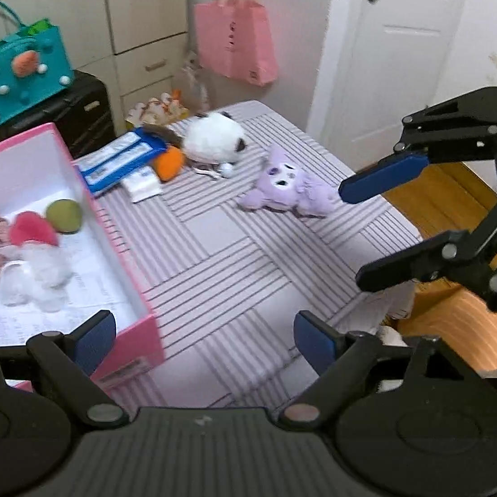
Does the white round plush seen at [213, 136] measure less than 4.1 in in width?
yes
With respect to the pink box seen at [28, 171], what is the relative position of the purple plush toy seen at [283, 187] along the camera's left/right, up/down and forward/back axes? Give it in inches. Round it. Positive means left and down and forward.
-12, +1, +1
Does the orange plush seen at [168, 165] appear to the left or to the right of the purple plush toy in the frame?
left
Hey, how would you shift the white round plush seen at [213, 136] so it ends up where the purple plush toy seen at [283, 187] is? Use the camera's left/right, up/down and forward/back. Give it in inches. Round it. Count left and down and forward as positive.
-3, +3, -1
